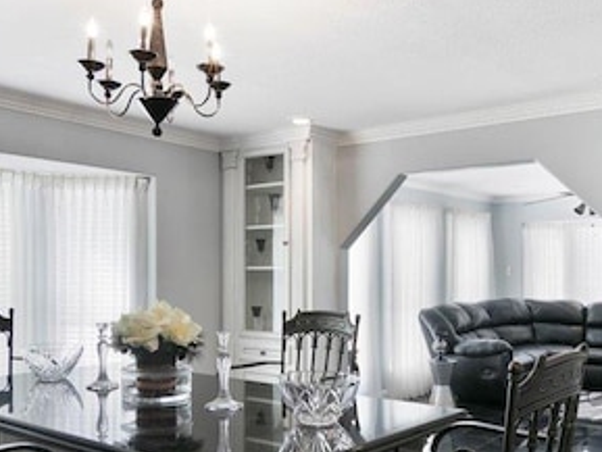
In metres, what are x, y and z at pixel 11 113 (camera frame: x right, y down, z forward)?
(-1.73, -0.67, 4.31)

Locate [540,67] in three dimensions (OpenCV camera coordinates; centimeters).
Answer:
(121, -80, 369)

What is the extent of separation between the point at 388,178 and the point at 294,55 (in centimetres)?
181

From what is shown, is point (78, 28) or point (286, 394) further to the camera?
point (78, 28)

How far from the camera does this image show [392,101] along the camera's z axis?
4.39 meters

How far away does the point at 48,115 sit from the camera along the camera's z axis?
4505 mm

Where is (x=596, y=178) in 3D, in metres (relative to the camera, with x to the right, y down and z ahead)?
(1.68, -0.27, 4.10)

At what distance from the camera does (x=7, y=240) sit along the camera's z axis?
4.74 metres

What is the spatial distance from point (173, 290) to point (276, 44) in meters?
2.48

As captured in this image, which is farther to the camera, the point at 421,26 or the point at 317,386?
the point at 421,26

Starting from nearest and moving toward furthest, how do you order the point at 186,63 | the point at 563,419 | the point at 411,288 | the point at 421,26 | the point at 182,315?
the point at 563,419
the point at 182,315
the point at 421,26
the point at 186,63
the point at 411,288

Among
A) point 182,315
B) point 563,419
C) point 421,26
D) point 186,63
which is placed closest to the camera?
point 563,419

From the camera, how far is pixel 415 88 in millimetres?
4091

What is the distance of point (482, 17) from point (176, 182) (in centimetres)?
296

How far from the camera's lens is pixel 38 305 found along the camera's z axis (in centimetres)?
484

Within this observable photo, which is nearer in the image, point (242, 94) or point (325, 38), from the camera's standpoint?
point (325, 38)

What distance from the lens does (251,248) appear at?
5.62 m

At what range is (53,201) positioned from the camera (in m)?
4.98

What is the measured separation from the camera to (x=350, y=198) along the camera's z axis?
17.4 ft

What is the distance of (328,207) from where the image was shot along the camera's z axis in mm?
5273

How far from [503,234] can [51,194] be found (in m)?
6.65

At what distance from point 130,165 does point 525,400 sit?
3.90 metres

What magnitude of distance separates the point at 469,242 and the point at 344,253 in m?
4.36
